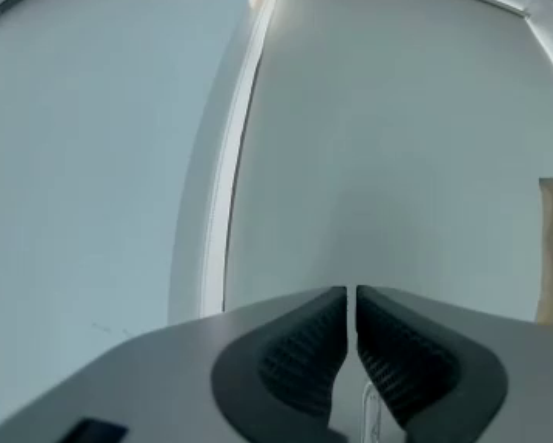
The range from the camera to the spot at pixel (535, 264) is 407 millimeters.
The vector from the spot at pixel (515, 203) to the spot at pixel (462, 262) has a length of 278 millimeters.
From the lens, the spot at pixel (226, 10) is about 510 millimeters away.
Of the spot at pixel (462, 262) and the spot at pixel (278, 116), the one farther from the camera is the spot at pixel (278, 116).
In the real scene, the spot at pixel (535, 264) and the spot at pixel (415, 47) are separated by 867 millimeters, point to point.
